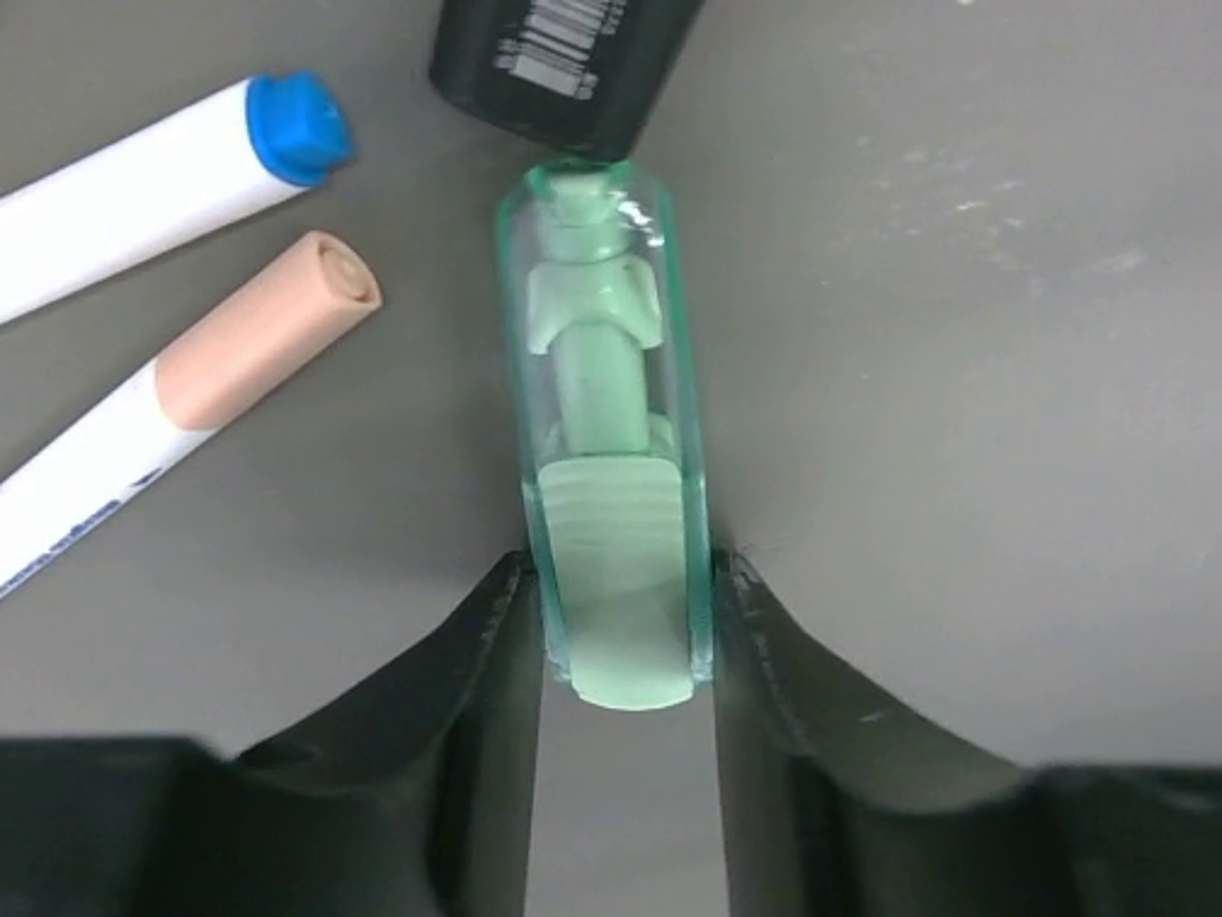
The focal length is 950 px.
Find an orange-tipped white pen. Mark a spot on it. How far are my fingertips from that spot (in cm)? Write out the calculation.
Where the fingertips would meet: pixel (626, 579), depth ≈ 14.9 cm
Orange-tipped white pen: pixel (313, 292), depth ≈ 11.4 cm
Ahead = object depth - fingertip depth = 11.4 - 14.9 = -3.5 cm
Right of the fingertips ≈ -3.8 cm
Down from the fingertips ≈ -3.9 cm
Straight-line distance = sqrt(ahead^2 + right^2 + down^2) = sqrt((-3.5)^2 + (-3.8)^2 + (-3.9)^2) = 6.5 cm
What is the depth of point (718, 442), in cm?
13.5
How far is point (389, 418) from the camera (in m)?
0.134
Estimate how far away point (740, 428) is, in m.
0.134
